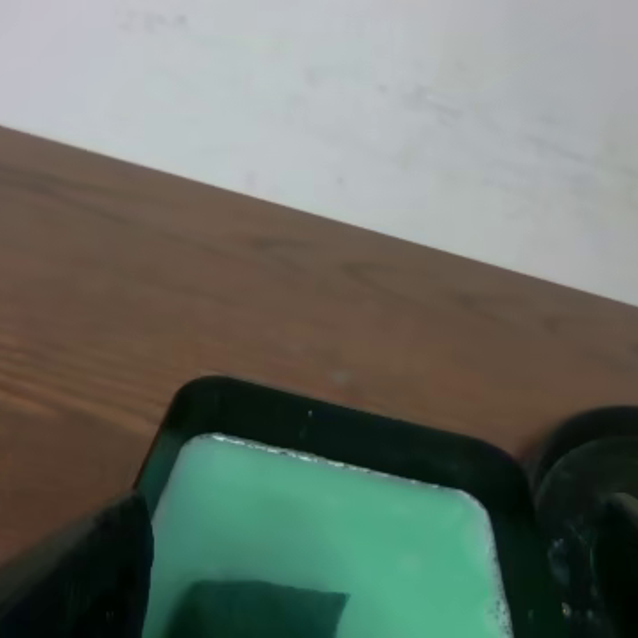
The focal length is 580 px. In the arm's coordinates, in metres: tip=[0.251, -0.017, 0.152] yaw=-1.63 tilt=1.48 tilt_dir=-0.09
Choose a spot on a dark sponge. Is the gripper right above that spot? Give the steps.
Dark sponge: at (268, 608)
Where the gripper would land: below the image
Offset right in the image ≈ 0.006 m
Offset up in the image ≈ 0.079 m
Image right, in the arm's axes = (cos(yaw), sin(yaw)) = (cos(-1.63), sin(-1.63)) = (-0.059, -0.998)
Image up, in the arm's axes = (-sin(yaw), cos(yaw)) = (0.998, -0.059)
Move = offset right × image right + offset up × image up = 0.006 × (-0.059, -0.998) + 0.079 × (0.998, -0.059) = (0.078, -0.011) m
Goal = tip + move = (0.251, -0.017) + (0.078, -0.011) = (0.329, -0.028) m
Length of the move = √(0.078² + (-0.011)²) = 0.079 m
Lined up (within 0.02 m)? 0.079 ≥ 0.02, so no
